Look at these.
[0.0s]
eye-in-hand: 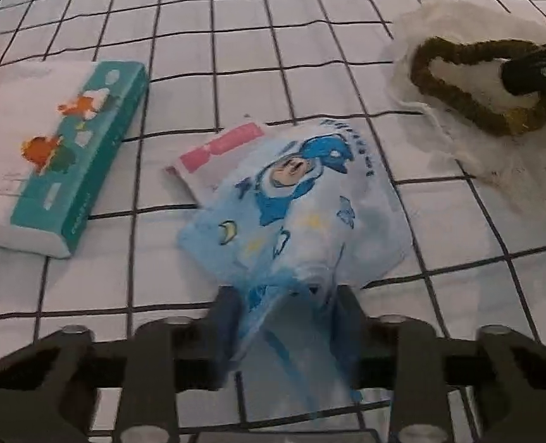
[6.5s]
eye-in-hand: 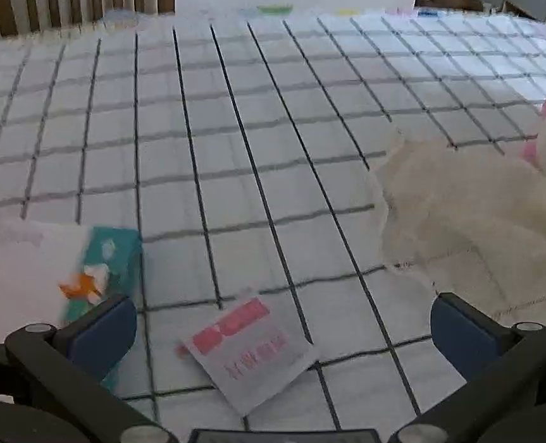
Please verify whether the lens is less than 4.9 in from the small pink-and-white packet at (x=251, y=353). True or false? False.
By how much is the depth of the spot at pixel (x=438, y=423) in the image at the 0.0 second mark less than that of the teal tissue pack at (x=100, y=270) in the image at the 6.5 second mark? 6.2 in.
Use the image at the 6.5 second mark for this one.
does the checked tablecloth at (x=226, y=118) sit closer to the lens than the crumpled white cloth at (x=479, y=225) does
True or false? False.
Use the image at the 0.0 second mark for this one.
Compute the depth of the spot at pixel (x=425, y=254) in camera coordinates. 7.2 in.
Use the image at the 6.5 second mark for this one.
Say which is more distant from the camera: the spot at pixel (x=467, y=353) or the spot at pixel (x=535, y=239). The spot at pixel (x=535, y=239).
